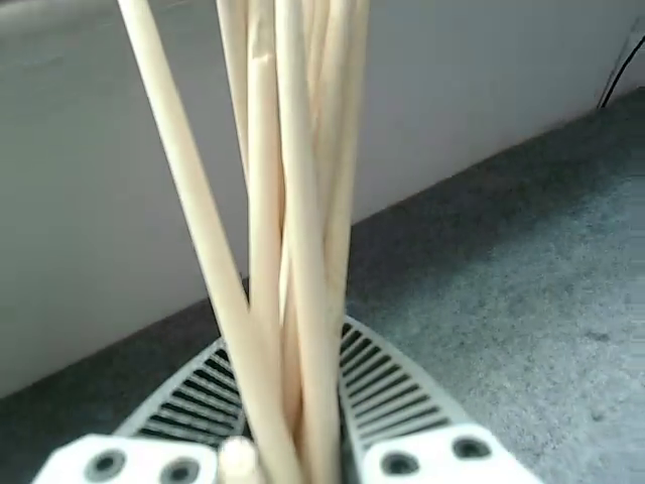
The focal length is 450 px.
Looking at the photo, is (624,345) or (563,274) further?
(563,274)

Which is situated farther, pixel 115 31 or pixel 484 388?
pixel 484 388

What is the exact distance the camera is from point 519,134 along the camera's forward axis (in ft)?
1.733

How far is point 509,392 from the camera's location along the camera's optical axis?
0.339 meters

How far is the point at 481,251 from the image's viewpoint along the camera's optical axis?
43.5 centimetres

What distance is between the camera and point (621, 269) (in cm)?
40.1

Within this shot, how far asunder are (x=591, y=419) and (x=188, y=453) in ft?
1.095

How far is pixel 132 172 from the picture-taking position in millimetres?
325

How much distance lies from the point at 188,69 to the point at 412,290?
0.257m

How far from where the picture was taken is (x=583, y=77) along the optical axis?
52.3cm

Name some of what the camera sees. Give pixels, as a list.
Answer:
- wooden chopsticks [291,202]

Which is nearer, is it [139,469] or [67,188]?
[139,469]

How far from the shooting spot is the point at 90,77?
27.4cm

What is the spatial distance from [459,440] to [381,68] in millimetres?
353

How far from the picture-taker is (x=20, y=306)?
1.116 ft

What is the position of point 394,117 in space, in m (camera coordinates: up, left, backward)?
(0.114, -0.066, -0.420)

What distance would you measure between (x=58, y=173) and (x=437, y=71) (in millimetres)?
319

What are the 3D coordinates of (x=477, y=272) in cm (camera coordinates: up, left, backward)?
(-2.9, -14.2, -41.8)
